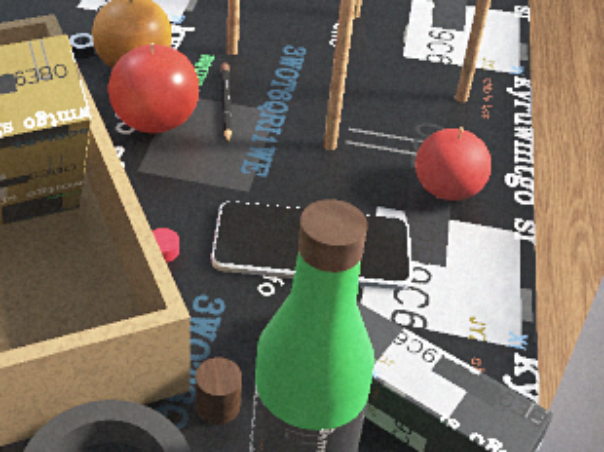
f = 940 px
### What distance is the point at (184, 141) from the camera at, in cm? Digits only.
82.5

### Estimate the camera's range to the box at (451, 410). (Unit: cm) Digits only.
59.7

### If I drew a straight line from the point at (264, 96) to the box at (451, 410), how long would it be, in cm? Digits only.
39.0

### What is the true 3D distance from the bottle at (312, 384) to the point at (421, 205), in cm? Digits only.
34.9

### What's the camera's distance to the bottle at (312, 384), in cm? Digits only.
46.8

